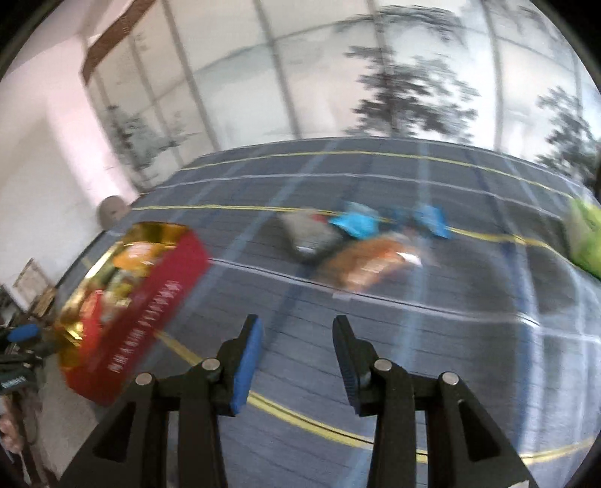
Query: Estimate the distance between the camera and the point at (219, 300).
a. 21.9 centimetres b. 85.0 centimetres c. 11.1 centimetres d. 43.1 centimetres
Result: a.
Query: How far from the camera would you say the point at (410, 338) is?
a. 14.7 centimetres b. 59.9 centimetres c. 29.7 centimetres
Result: a.
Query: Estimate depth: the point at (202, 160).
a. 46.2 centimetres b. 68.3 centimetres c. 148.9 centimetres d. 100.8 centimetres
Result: b.
